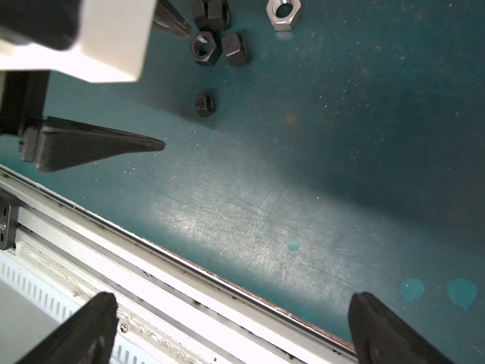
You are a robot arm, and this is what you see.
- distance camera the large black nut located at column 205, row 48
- About 21.9 cm
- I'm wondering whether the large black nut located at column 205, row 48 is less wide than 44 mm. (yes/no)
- Yes
